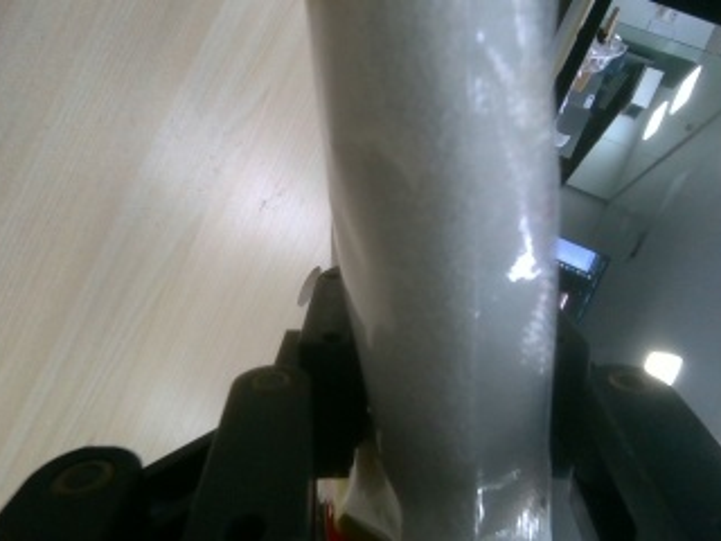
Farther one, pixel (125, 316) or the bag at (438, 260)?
Farther: pixel (125, 316)
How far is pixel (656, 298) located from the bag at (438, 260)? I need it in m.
Best guess: 4.181 meters.
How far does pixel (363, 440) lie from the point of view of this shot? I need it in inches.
I'd estimate 3.2 inches.
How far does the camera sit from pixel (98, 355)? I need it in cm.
I'd say 25.9 centimeters.
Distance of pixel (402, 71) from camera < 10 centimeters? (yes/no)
yes
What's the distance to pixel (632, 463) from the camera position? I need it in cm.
Roughly 5.7 centimeters from the viewpoint.
